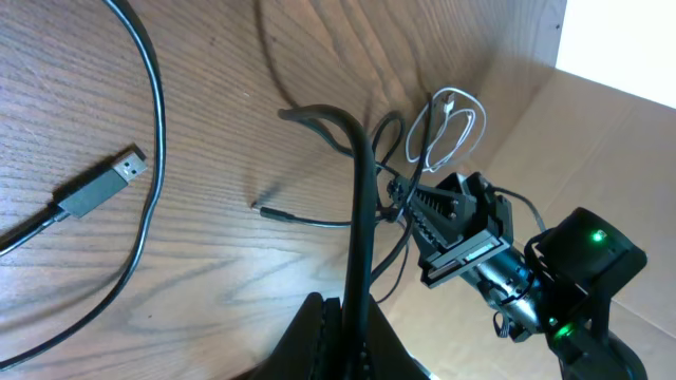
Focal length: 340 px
The depth of point 85,320 is 0.198 m.
Of point 476,185 and point 509,216, nearest the camera position is point 509,216.
The distance from the camera to point 115,350 is 0.242 m.
The camera sees point 246,151 at a depth of 0.229 m.
In this image, the depth of point 258,80 is roughly 0.204 m.
